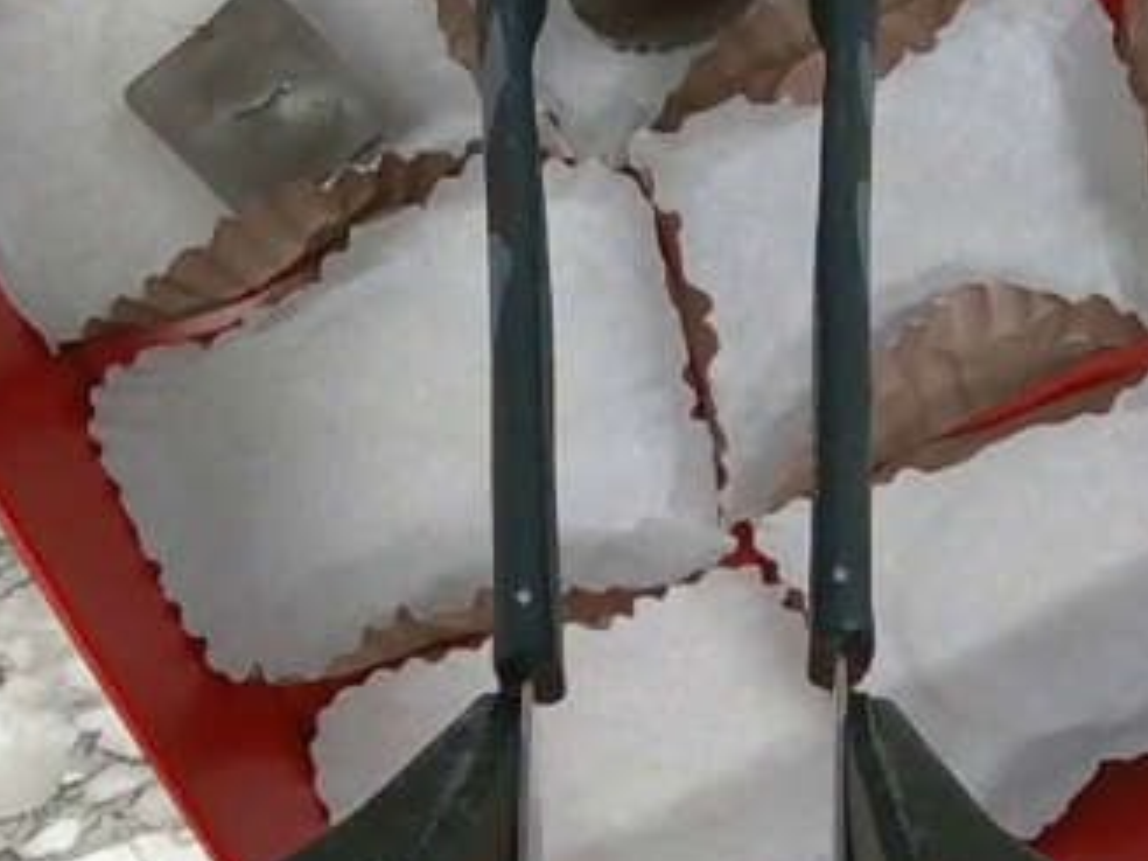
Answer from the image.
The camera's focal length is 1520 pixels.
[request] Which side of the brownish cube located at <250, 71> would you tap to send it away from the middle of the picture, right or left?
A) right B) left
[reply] A
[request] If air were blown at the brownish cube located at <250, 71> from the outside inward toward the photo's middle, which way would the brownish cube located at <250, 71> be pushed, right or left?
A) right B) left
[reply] A
